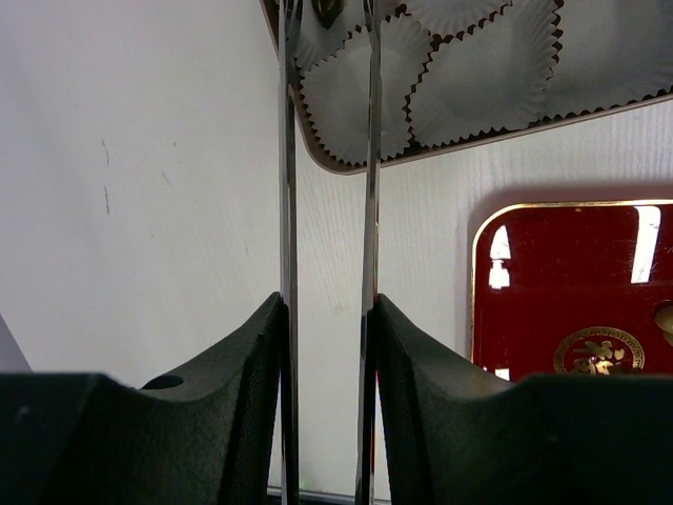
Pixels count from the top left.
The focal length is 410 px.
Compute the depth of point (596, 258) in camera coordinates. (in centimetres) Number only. 25.4
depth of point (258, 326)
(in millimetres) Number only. 111
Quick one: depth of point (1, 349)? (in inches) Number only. 18.1
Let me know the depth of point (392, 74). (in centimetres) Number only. 21.7
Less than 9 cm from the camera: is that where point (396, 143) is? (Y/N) N
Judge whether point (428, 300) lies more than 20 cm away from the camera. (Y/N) Y
